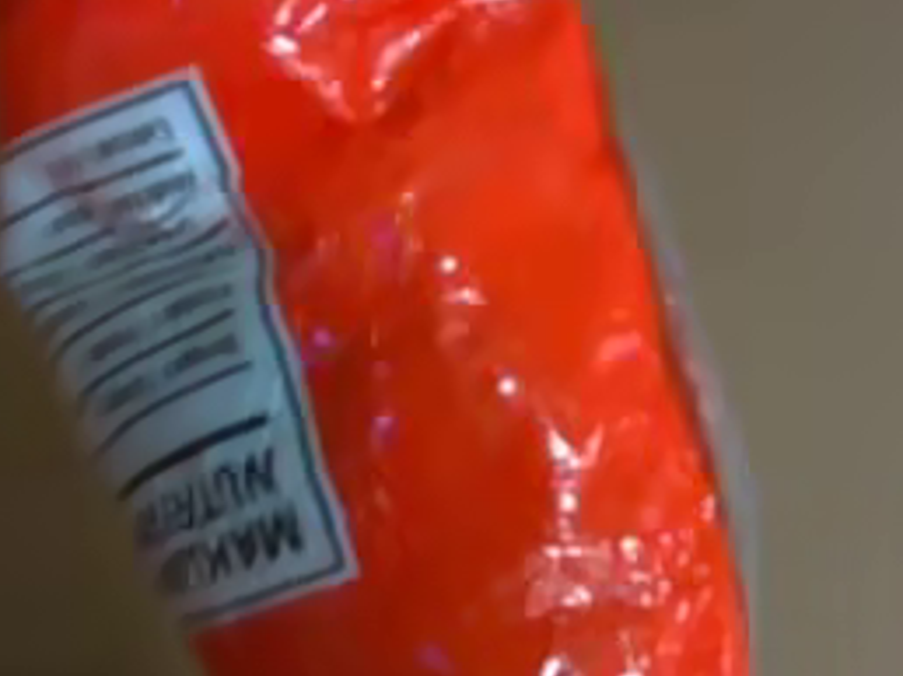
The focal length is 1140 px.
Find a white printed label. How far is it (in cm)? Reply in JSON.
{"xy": [162, 327], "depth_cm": 6.4}
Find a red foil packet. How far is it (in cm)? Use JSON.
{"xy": [421, 467], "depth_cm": 6.2}
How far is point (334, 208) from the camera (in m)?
0.063
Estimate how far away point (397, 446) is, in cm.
6.2
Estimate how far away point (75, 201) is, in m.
0.064
